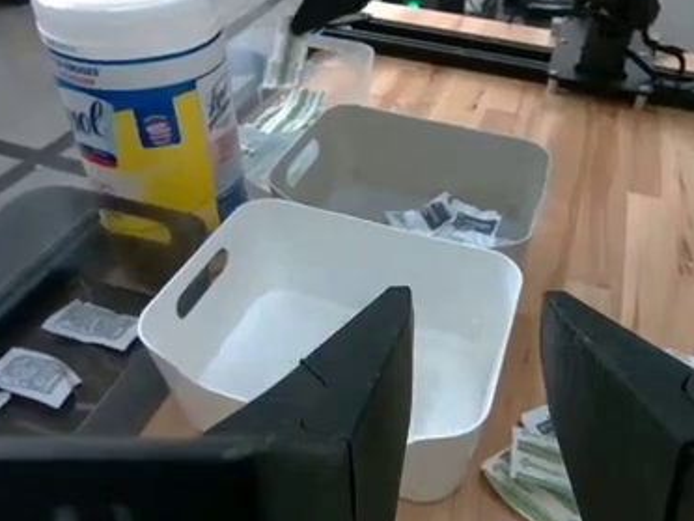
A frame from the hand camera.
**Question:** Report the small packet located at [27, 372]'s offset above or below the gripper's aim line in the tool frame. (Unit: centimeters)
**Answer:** 16.0 down

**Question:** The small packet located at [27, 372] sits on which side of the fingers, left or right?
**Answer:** left

